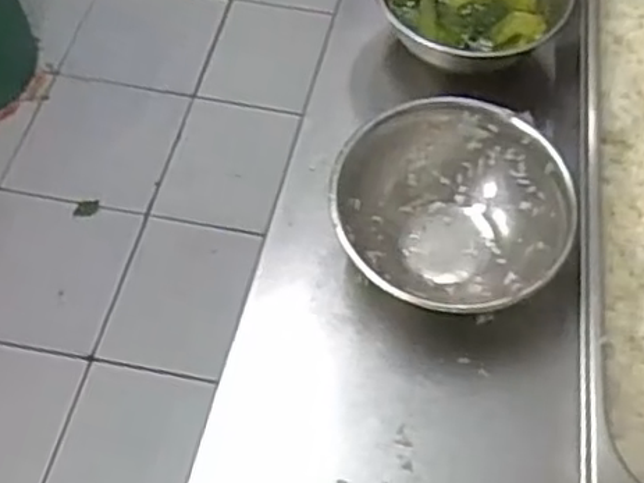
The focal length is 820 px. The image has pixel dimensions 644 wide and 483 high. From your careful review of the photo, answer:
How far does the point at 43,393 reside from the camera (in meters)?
1.512

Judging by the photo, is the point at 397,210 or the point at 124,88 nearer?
the point at 397,210

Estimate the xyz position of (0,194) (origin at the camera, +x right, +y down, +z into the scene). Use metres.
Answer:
(-0.635, -0.095, 1.697)

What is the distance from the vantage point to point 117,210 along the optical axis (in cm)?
167.0

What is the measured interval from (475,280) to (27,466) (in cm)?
110.6

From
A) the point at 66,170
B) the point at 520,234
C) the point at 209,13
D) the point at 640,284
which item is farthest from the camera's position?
the point at 209,13

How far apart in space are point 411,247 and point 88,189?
1.193 metres

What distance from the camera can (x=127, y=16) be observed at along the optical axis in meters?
2.003

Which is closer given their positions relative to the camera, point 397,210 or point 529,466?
point 529,466

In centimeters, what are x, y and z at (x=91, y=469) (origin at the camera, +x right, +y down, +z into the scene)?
(-38.4, 38.1, 142.4)

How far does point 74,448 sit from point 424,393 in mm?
1012

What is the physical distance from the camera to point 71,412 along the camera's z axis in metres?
1.462

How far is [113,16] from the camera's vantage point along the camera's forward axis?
2.007 m

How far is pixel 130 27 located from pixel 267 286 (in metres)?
1.526

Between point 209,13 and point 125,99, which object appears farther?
point 209,13

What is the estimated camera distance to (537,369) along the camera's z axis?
1.944 feet

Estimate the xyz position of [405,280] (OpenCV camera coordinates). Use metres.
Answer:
(0.064, 0.030, 0.627)

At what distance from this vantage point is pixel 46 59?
1.917 meters

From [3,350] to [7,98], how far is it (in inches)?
23.34

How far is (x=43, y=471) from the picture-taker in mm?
1438

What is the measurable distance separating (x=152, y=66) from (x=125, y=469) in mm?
926

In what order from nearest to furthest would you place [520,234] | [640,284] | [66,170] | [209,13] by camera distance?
[640,284] < [520,234] < [66,170] < [209,13]

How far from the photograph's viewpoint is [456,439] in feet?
1.857
